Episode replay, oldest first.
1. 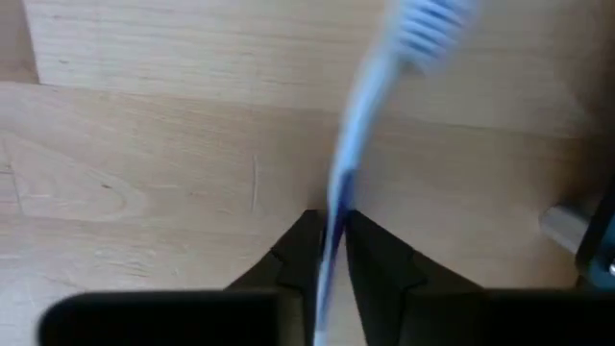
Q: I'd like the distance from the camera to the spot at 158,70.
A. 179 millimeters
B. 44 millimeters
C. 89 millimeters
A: C.
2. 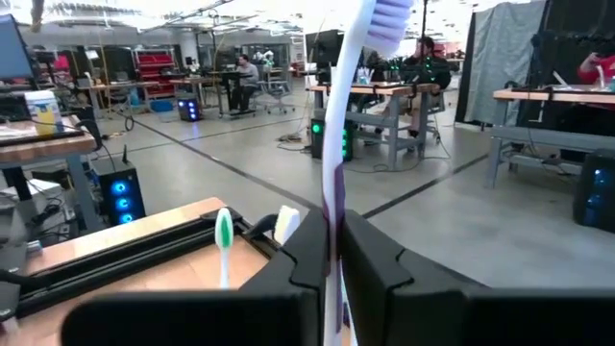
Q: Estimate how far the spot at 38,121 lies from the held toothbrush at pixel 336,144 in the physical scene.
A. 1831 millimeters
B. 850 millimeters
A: A.
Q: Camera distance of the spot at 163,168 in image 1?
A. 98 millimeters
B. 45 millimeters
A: A.
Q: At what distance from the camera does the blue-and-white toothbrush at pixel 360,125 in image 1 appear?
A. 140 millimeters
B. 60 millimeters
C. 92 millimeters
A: C.
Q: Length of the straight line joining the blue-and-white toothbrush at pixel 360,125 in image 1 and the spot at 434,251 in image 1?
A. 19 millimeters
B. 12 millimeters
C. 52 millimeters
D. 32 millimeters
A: C.
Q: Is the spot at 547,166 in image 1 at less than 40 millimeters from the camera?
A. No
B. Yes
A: A.
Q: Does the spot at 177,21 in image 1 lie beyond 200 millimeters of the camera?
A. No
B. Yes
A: A.
